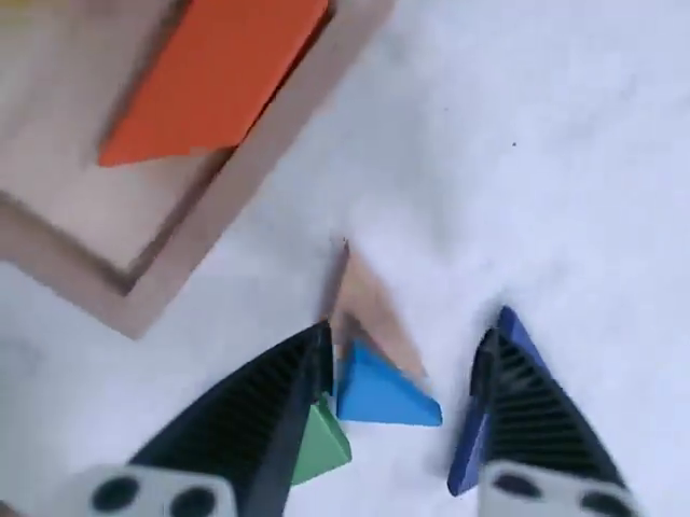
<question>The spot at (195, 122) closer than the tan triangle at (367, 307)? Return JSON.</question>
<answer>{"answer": true}</answer>
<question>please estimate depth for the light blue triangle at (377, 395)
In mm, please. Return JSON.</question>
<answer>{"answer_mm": 141}</answer>
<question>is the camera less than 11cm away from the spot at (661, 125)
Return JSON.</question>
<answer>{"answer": false}</answer>
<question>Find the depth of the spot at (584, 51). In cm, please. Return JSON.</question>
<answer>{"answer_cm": 13}</answer>
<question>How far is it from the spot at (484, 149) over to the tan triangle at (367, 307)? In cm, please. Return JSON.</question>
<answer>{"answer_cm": 6}</answer>
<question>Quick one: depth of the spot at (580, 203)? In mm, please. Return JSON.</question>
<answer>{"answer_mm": 143}</answer>
